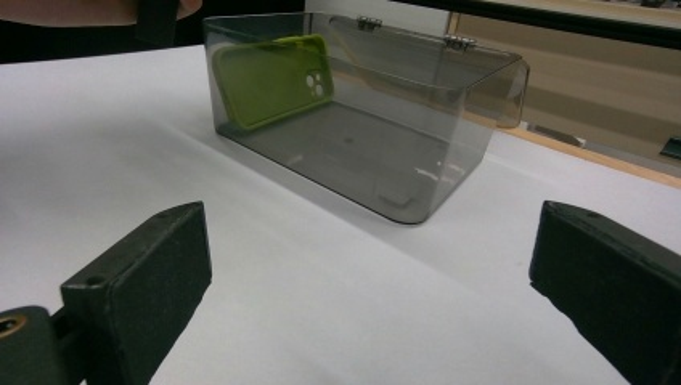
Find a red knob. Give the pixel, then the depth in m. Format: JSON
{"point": null, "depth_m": null}
Can you estimate how far pixel column 224, row 353 is from pixel column 256, row 113 in m? Format: JSON
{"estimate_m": 0.191}
Does this frame include the green phone case? Format: JSON
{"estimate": true}
